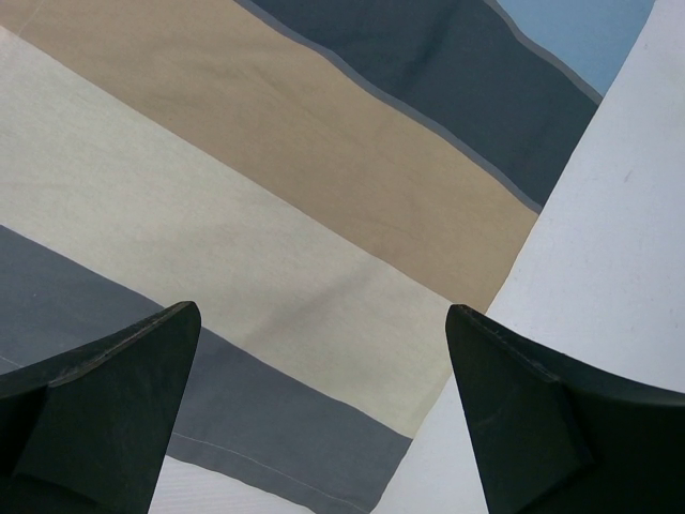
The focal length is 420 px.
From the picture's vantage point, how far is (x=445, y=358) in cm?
34.5

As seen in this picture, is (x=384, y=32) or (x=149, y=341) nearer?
(x=149, y=341)

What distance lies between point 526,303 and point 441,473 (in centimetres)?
16.8

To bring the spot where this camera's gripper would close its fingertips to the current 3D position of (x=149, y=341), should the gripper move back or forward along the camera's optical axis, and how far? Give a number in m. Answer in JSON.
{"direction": "back", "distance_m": 0.038}

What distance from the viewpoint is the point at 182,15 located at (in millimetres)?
281

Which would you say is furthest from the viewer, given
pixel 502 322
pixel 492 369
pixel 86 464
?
pixel 502 322

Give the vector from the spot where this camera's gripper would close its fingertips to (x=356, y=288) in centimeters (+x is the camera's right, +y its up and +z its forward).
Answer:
(2.0, -0.2, 17.5)

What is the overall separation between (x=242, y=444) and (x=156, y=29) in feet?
0.995

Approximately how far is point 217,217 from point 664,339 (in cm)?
43.7

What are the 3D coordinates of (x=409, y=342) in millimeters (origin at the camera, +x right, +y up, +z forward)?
(58, -63, 337)

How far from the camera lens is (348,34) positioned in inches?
12.03

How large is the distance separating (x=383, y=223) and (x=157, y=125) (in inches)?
6.84

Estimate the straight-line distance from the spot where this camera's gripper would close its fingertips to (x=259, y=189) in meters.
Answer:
0.173

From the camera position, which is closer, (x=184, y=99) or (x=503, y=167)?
(x=184, y=99)

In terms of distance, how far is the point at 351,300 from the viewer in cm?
32.4

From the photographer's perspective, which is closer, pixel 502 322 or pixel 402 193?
pixel 402 193

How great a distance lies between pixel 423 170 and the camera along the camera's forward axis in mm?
322

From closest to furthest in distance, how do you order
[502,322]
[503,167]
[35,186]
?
[35,186] → [503,167] → [502,322]

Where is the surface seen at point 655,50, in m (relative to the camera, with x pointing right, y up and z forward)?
(0.287, 0.193, 0.374)

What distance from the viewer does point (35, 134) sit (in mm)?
269

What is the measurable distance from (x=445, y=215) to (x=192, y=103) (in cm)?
20.4

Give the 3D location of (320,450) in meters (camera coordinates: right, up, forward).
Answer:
(-0.014, -0.149, 0.333)

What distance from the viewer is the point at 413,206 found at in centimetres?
32.2

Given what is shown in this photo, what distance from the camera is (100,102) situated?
275 mm

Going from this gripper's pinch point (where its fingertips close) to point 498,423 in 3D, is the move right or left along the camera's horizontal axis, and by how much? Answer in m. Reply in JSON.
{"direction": "right", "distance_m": 0.045}

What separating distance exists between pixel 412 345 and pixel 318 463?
0.121 meters

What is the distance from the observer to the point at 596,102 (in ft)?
1.189
